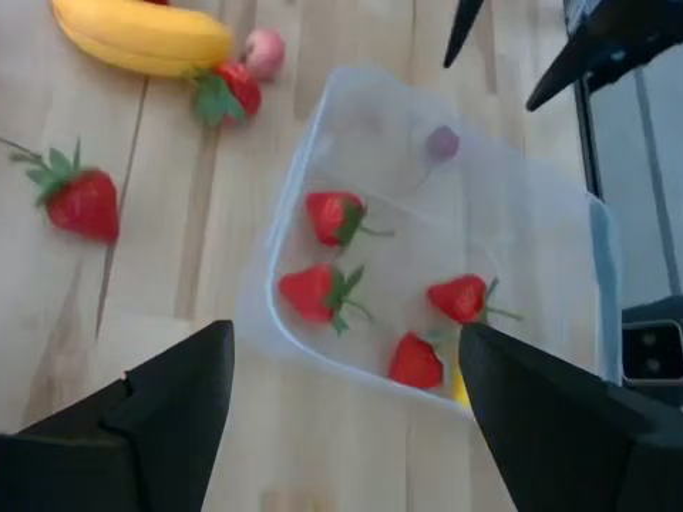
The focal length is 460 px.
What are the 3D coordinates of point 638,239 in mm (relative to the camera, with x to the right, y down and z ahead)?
(1308, -72, 2128)

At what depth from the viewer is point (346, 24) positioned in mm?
336

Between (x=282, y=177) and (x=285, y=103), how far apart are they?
2.05 inches

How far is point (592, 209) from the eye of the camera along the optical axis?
16.43 inches

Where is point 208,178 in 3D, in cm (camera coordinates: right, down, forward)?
(-7.5, -4.4, 25.6)

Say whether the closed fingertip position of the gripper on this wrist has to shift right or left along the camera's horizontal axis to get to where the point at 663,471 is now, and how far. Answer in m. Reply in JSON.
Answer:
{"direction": "right", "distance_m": 0.036}

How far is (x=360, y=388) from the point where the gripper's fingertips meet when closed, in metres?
0.168

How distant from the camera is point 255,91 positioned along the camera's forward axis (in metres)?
0.257

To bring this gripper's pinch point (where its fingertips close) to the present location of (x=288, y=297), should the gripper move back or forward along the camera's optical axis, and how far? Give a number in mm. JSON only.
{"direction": "forward", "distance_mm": 137}

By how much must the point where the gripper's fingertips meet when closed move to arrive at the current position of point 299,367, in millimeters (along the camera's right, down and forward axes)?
(-25, 41, 143)

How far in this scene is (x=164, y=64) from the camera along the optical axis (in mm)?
239

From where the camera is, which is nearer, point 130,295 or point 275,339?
point 130,295

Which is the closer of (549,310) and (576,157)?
(549,310)

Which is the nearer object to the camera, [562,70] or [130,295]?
[130,295]

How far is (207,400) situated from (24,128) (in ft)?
0.682

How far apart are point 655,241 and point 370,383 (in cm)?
236.9

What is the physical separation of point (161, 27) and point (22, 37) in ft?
0.241

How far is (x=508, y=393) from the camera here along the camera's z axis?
88 millimetres

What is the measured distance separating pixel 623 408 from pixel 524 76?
0.417m

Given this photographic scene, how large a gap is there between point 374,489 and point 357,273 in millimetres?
121

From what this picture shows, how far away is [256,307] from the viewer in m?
0.250

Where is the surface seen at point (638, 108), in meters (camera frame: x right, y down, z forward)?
(1.482, -0.738, 2.415)

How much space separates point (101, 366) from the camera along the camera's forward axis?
0.207 m

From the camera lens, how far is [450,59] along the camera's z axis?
11.26 inches

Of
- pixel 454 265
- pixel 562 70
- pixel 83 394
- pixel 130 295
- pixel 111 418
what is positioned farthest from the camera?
pixel 454 265

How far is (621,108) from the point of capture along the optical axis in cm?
234.3

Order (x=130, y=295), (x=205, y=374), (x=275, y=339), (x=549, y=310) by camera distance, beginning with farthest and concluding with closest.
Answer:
(x=549, y=310)
(x=275, y=339)
(x=130, y=295)
(x=205, y=374)
